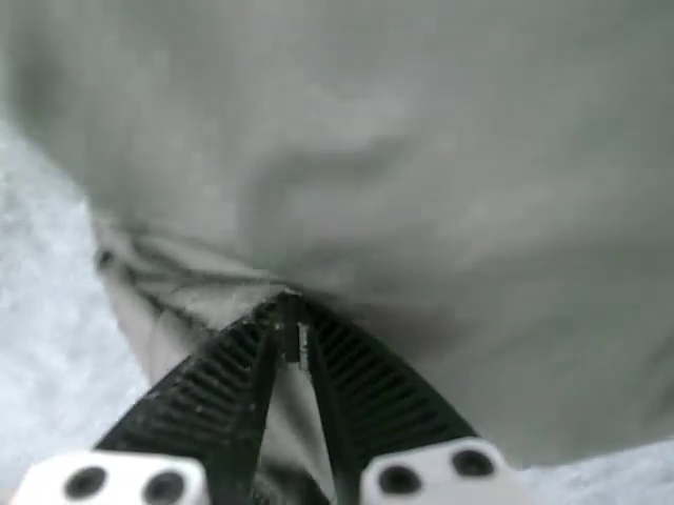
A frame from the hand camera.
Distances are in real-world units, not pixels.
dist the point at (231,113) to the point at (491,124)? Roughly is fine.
Roughly 0.06 meters.
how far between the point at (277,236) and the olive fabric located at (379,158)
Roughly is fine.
It comes to 0.03 meters.
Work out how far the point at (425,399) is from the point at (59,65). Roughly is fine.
About 0.10 meters apart.
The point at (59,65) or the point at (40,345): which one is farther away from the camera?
The point at (40,345) is deeper.
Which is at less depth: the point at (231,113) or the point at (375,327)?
The point at (231,113) sits closer.
